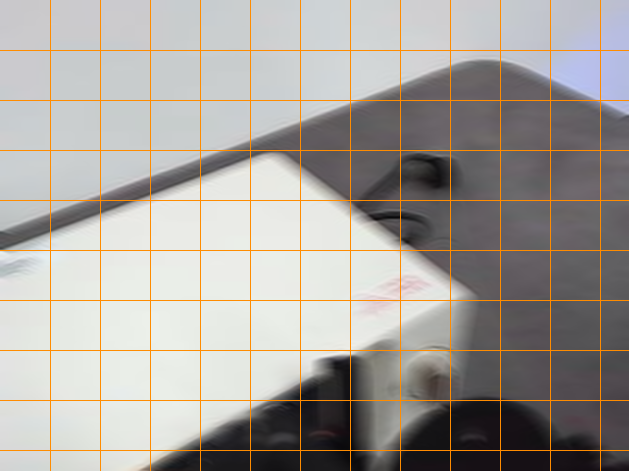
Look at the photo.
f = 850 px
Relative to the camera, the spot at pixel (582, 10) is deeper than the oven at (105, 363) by 0.876 m.
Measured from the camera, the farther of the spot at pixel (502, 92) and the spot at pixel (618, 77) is the spot at pixel (618, 77).
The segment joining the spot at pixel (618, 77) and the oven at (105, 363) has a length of 1.262 m.
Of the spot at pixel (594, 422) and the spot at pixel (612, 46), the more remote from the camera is the spot at pixel (612, 46).
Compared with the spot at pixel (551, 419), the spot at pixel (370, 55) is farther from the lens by 0.390 m.
